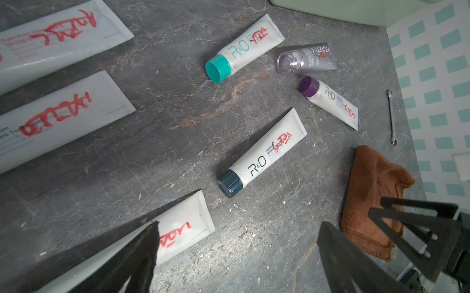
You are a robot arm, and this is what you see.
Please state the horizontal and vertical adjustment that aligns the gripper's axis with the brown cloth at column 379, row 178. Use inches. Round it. The gripper should go 11in right and 5in down.
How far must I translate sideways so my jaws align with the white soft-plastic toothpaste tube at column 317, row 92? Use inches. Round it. About 5in right, I think.
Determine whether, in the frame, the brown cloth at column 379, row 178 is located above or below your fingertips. In the frame, the brown cloth at column 379, row 178 is above the fingertips.
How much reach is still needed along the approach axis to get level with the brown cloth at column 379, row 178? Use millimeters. 198mm forward.
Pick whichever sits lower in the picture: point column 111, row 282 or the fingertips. Point column 111, row 282 is lower in the picture.
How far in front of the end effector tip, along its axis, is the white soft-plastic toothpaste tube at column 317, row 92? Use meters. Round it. About 0.21m along the axis.
